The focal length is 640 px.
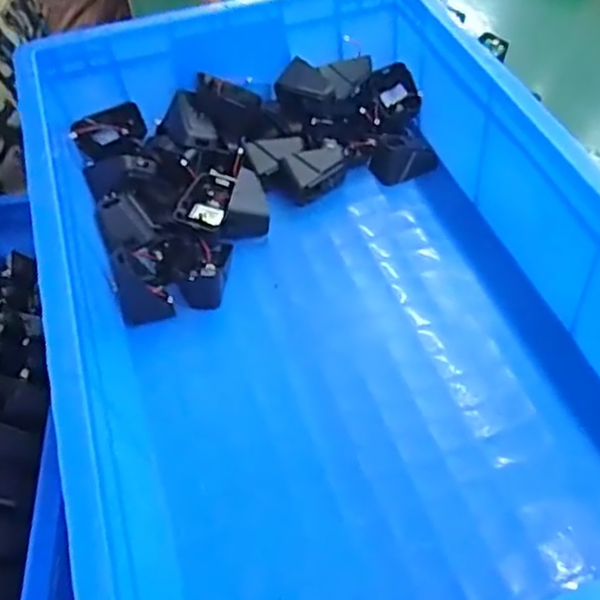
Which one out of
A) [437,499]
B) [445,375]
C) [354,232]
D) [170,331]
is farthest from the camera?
[354,232]

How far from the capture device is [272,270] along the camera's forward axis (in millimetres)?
628

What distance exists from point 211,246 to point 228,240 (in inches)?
0.71

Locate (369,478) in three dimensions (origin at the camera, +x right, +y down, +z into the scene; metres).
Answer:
(0.053, 0.135, 0.473)

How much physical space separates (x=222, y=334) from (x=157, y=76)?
28.9 centimetres

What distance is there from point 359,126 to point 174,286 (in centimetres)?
27.4

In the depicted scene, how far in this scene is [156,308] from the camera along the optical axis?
1.953ft

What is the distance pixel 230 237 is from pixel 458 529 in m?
0.353

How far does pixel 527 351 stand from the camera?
0.531 meters

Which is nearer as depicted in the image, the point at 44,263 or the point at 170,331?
the point at 44,263

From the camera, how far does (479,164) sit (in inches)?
24.47

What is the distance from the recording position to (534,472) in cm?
45.3

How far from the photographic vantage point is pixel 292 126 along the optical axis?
713mm

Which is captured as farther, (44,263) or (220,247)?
(220,247)

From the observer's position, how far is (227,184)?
67.3 cm

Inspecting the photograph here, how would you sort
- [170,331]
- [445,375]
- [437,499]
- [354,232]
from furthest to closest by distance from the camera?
[354,232]
[170,331]
[445,375]
[437,499]

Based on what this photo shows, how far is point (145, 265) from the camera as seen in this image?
617 mm

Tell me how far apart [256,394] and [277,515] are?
0.110 m

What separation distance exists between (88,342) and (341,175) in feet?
1.199

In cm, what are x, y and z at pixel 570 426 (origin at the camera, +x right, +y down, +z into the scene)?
(21.2, 9.9, 47.5)

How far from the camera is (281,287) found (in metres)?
0.616

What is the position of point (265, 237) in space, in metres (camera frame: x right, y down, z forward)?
(-0.031, -0.059, 0.652)

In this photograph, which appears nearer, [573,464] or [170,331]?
[573,464]
